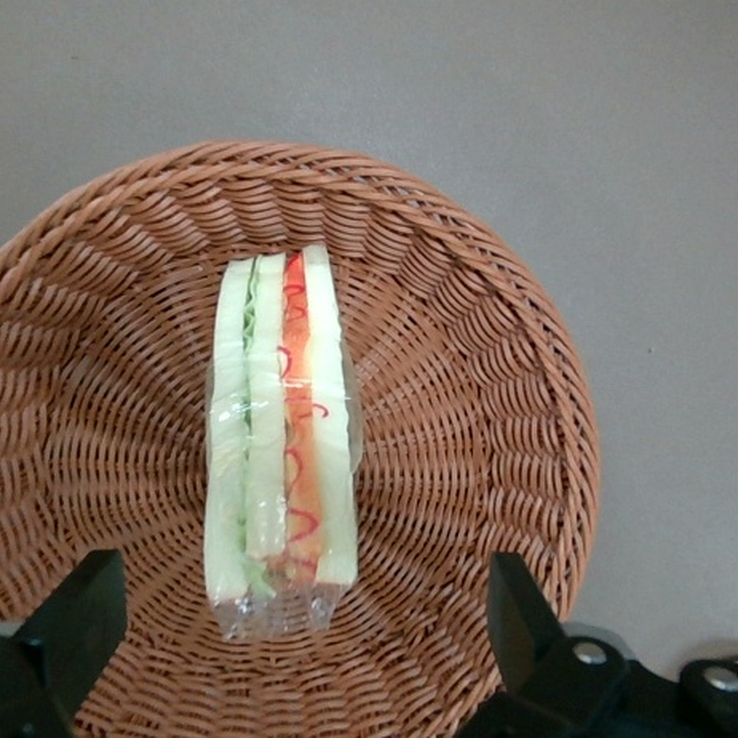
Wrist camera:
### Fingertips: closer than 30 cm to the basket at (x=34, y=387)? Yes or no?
yes

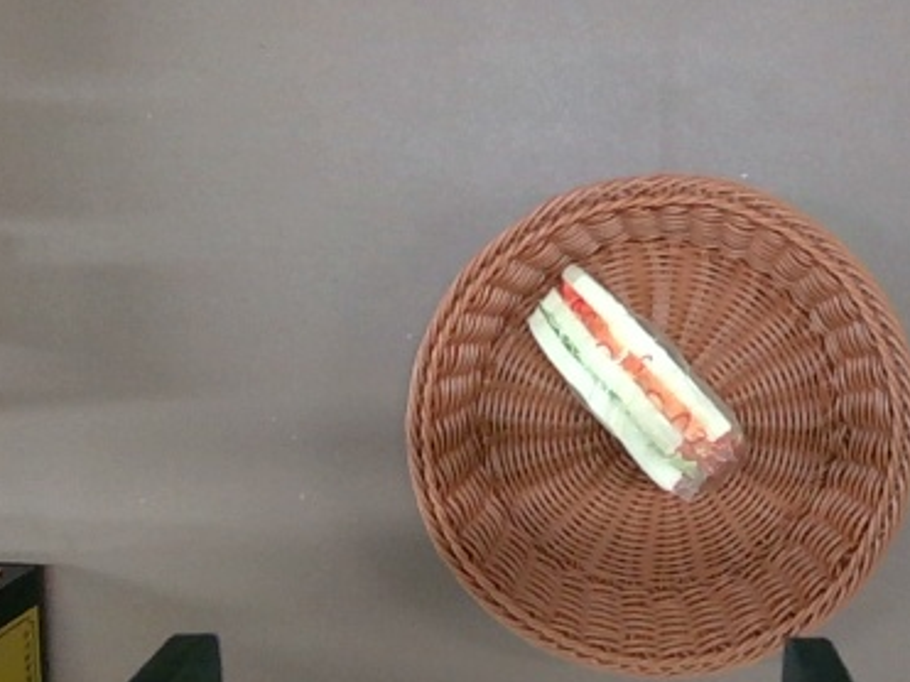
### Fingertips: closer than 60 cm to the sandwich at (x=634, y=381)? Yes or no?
yes

